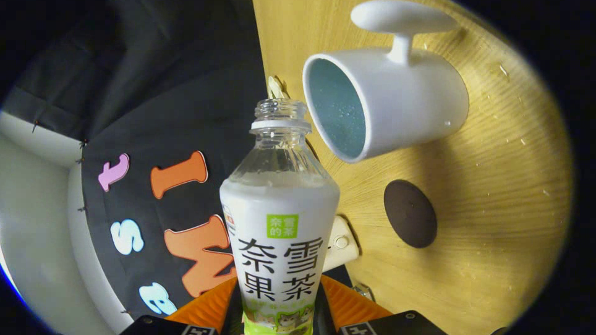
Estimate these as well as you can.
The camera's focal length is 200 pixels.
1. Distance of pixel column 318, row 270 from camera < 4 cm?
No.
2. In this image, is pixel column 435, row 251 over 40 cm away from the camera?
No.
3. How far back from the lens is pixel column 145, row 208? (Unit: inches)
I'd estimate 27.8 in.
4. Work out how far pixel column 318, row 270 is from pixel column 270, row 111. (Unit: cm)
It comes to 9.5 cm.
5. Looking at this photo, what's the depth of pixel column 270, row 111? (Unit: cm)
Approximately 9.2 cm.
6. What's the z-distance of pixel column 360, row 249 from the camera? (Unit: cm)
It's roughly 38.8 cm from the lens.
